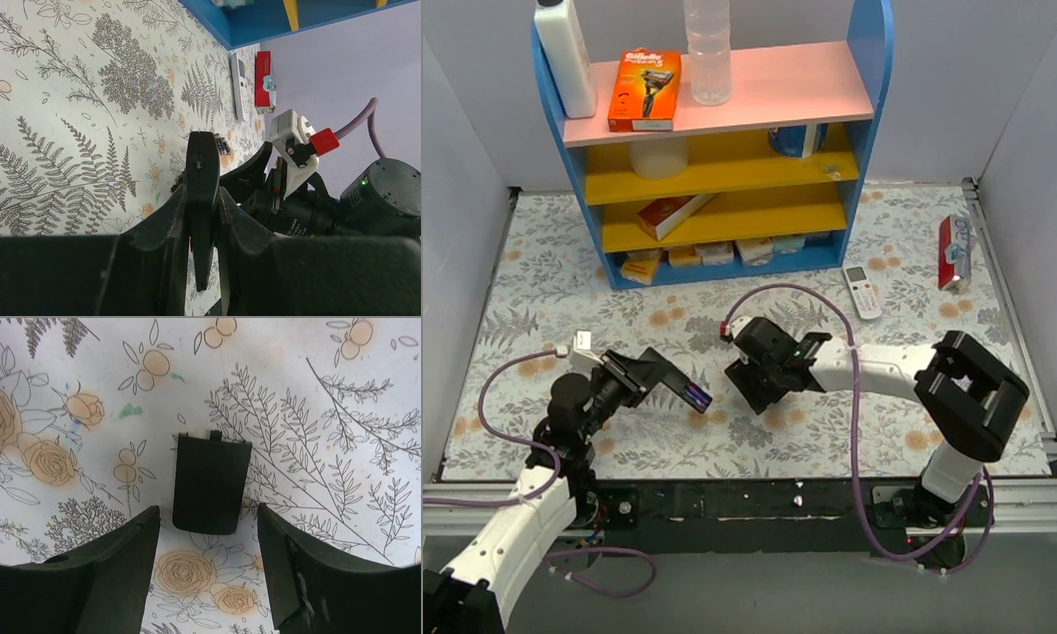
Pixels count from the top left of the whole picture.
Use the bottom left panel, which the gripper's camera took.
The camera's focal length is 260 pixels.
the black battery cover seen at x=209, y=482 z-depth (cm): 14.0
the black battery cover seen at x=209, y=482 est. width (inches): 1.5
